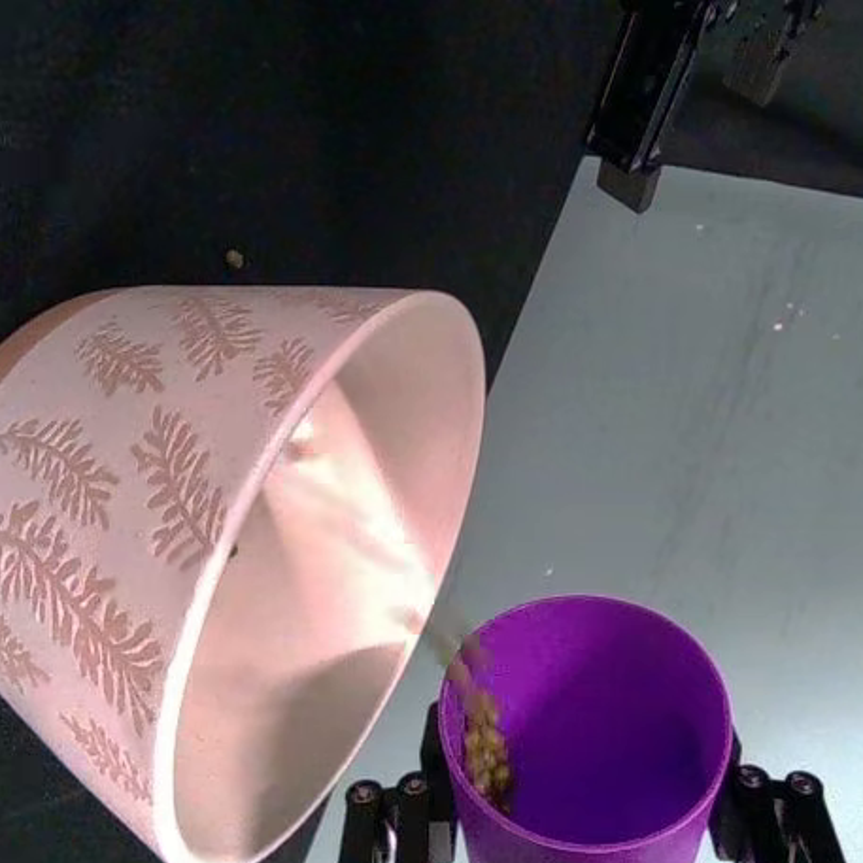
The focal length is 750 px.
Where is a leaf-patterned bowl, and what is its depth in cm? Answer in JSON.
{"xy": [131, 510], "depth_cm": 11.8}
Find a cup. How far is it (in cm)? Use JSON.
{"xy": [582, 765], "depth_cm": 16.8}
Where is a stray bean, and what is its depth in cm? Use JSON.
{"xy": [235, 259], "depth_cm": 21.1}
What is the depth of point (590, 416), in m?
0.79
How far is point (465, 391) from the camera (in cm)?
20.7
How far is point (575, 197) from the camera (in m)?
0.85
